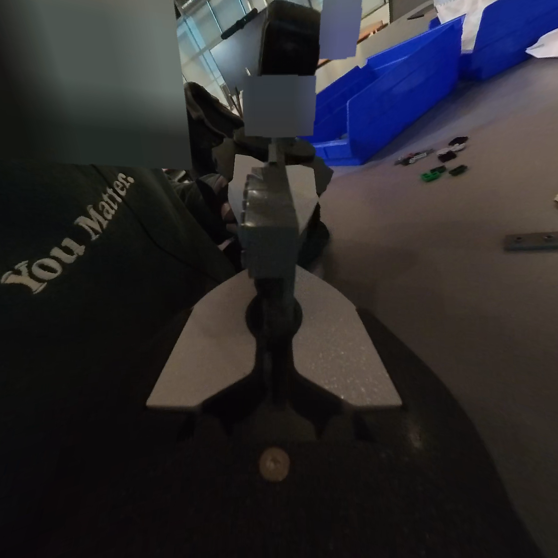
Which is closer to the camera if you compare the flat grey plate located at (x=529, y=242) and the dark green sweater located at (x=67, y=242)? The dark green sweater.
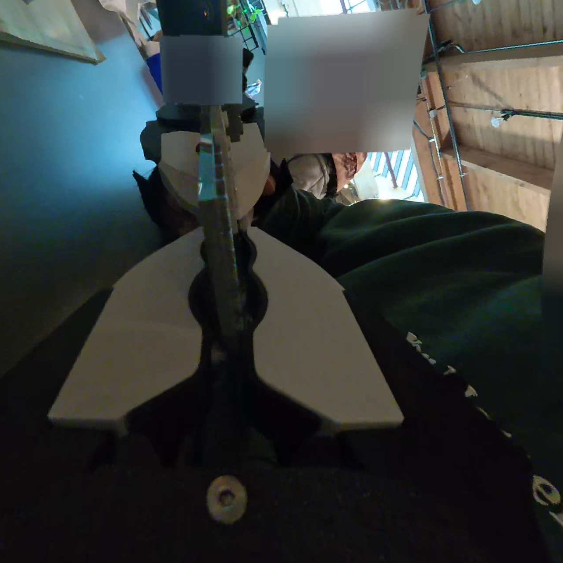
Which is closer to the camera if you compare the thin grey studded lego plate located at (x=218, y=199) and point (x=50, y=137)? The thin grey studded lego plate located at (x=218, y=199).
